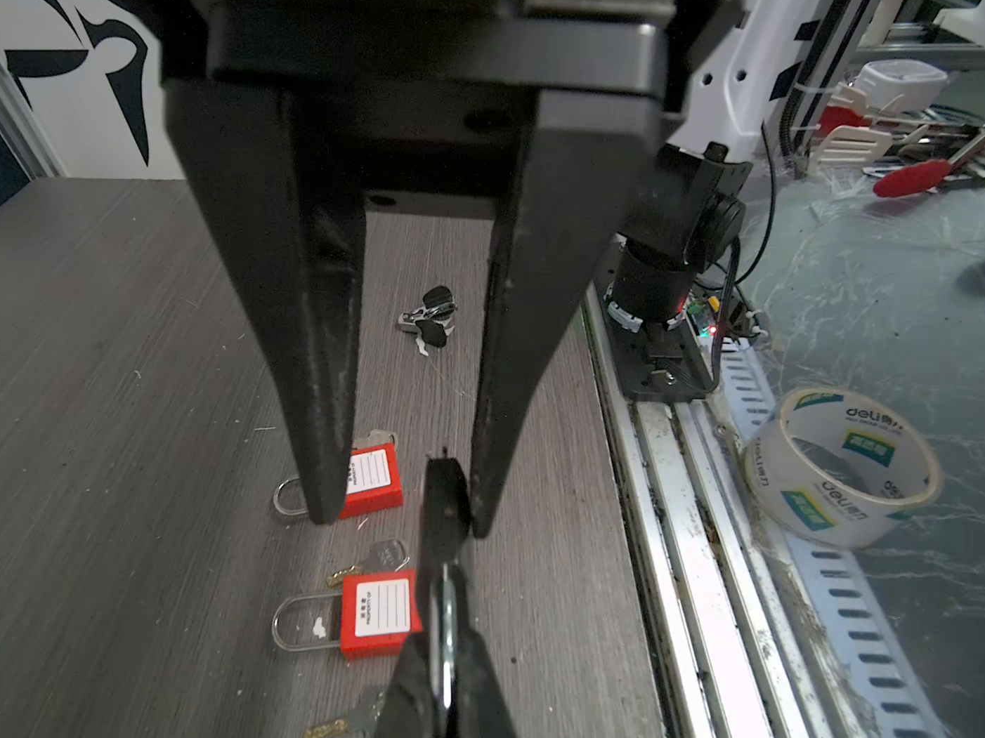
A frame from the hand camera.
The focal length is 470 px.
Suppose the image were accidentally flipped horizontally. Would the tape roll then show up to the right or left of the silver key at <359, 720>?
=> Left.
From this camera angle, which side of the silver key at <359, 720> should you avoid searching to find the tape roll: left or right?
=> Left.
